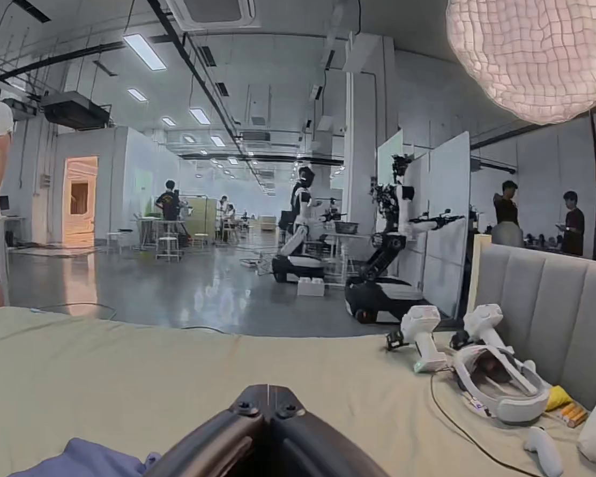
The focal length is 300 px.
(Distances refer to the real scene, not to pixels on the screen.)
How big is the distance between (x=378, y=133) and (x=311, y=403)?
5.89 meters

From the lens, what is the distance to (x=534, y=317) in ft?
2.32

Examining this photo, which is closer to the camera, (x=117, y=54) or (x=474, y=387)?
(x=474, y=387)

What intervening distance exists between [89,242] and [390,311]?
673.2 cm

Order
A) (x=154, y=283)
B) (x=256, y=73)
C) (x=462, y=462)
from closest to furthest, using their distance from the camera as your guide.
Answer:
(x=462, y=462), (x=154, y=283), (x=256, y=73)

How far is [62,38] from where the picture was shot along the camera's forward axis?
3434 millimetres

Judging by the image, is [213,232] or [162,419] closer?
[162,419]

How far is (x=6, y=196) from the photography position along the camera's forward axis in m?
4.61

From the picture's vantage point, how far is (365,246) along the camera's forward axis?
14.767 feet

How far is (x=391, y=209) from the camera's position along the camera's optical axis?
8.708 ft

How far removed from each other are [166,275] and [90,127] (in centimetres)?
469.6

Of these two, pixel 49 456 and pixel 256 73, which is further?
pixel 256 73

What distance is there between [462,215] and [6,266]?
403.9 centimetres

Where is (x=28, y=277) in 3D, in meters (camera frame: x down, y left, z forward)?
(0.497, 3.725, 3.088)

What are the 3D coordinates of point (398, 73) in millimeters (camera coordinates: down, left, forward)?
(-3643, -2261, 5916)

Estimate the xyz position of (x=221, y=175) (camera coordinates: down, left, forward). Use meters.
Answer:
(-1.506, 1.788, 6.961)

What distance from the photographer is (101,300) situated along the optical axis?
2.69 m

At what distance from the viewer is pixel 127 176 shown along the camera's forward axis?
237.98 inches

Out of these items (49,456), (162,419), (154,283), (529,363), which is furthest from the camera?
(154,283)

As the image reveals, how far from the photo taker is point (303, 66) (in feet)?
20.82

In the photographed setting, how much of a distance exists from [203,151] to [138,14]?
157.45 inches

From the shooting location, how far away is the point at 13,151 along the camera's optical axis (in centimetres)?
478.0

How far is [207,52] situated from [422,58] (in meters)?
4.74
